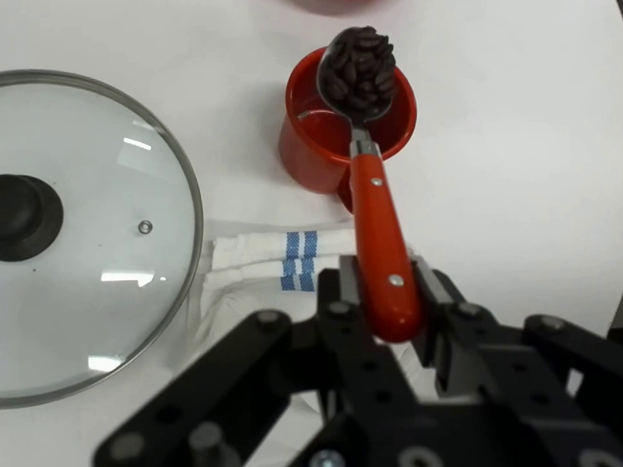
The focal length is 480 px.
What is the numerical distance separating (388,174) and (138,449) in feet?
1.172

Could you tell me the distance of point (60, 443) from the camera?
1.019 ft

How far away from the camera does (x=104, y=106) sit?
377mm

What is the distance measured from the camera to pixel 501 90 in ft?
1.499

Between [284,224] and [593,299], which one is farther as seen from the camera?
[593,299]

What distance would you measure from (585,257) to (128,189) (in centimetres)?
38.8

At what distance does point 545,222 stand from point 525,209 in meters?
0.021

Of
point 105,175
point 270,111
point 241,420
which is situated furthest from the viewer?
point 270,111

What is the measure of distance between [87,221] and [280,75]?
20.2 centimetres

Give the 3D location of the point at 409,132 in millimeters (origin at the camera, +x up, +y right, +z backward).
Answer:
(68, 66, -325)

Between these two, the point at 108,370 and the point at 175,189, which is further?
the point at 175,189

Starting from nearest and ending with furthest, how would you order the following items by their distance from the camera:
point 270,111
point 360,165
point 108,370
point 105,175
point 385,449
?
1. point 385,449
2. point 360,165
3. point 108,370
4. point 105,175
5. point 270,111

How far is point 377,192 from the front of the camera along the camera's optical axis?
187 millimetres

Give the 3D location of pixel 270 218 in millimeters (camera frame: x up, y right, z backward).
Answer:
(12, -33, -381)

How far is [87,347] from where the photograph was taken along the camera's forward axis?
1.071 feet

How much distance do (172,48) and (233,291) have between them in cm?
21.9

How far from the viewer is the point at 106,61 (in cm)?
39.0

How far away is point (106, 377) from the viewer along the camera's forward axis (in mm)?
318

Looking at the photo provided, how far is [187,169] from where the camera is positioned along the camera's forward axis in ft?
1.225

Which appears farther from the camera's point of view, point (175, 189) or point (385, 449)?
point (175, 189)

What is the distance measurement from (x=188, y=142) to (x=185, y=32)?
0.104 meters

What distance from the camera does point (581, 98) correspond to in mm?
472

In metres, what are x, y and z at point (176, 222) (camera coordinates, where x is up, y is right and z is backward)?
(0.008, -0.104, -0.361)
